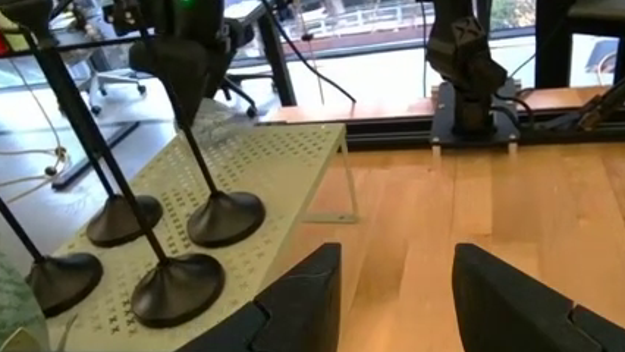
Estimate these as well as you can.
(1) Give the depth of the spot at pixel (123, 129) relative to the camera. [m] No need to be exact. Just the number.
Solution: 3.3
(2) Find the distance between the spot at pixel (474, 228) and the camera. [m] No need to be exact. Just the number.
Solution: 0.5
(3) Say how far the spot at pixel (147, 154) is from the spot at pixel (342, 301). [m] No need to be exact. Just the number.
Solution: 2.6
(4) How far is the spot at pixel (263, 99) located from the spot at pixel (366, 242) (m)? No need to be exact. Just the number.
Solution: 2.7
(5) how far the spot at pixel (123, 129) from the spot at pixel (474, 228)
[m] No need to be exact. Just the number.
Solution: 3.2
(6) Find the depth of the spot at pixel (366, 242). [m] No need to be exact. Just the number.
Solution: 0.6
